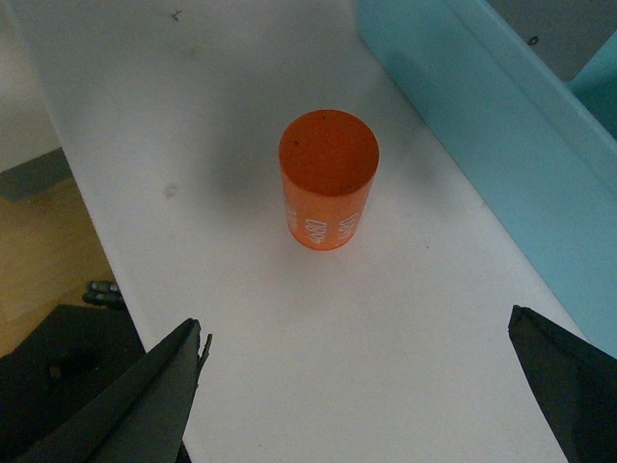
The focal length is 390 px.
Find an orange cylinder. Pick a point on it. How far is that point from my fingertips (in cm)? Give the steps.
Where the fingertips would meet: pixel (339, 322), depth ~ 10.0 cm
Orange cylinder: pixel (329, 149), depth ~ 17.1 cm
Forward = object depth - fingertip depth = 17.1 - 10.0 = 7.1 cm
Right of the fingertips ~ 0.1 cm
Down from the fingertips ~ -6.1 cm
Straight-line distance = sqrt(forward**2 + right**2 + down**2) = sqrt(7.1**2 + 0.1**2 + (-6.1)**2) = 9.4 cm
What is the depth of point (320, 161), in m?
0.169
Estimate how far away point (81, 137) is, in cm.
26.7
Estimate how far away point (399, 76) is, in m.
0.270
